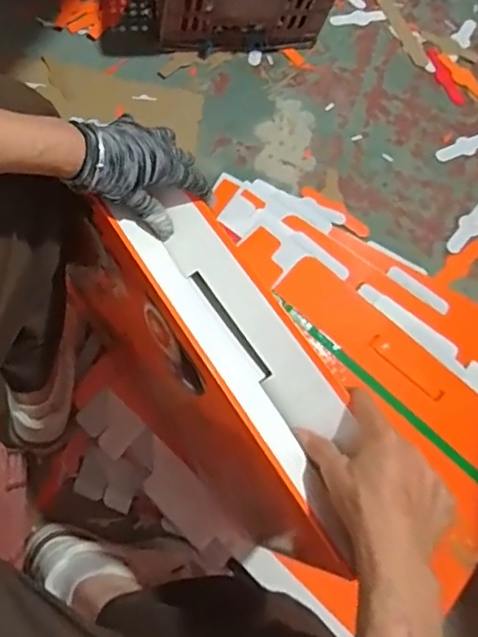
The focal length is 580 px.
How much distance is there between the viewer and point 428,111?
3.423 feet

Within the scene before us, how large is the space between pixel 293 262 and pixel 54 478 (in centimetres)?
44.7

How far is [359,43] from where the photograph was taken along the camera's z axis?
3.422 feet

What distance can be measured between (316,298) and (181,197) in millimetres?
386

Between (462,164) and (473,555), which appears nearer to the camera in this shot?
(473,555)

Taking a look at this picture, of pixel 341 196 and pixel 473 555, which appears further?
pixel 341 196

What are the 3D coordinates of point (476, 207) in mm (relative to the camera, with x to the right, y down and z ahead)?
(377, -189, 1009)

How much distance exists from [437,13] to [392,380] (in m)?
0.706

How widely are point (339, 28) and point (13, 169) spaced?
2.822 feet

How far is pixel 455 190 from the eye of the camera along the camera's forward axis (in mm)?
1014

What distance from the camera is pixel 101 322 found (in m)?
0.822

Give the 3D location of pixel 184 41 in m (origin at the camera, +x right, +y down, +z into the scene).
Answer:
(-0.093, -0.486, 0.956)

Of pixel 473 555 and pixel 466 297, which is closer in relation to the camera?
pixel 473 555

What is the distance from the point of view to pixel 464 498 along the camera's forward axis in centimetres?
85.8

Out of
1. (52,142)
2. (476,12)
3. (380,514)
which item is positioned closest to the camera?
(52,142)

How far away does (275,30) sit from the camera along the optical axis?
978mm

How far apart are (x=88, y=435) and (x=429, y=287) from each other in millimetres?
547

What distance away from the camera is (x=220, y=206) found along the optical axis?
89.0 centimetres

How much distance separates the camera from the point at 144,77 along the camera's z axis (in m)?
0.955

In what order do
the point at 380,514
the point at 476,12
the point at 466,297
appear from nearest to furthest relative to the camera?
the point at 380,514 → the point at 466,297 → the point at 476,12

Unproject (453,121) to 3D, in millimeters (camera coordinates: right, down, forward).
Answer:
(366, -349, 1044)

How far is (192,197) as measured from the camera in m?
0.528

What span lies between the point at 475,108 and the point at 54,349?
0.840m
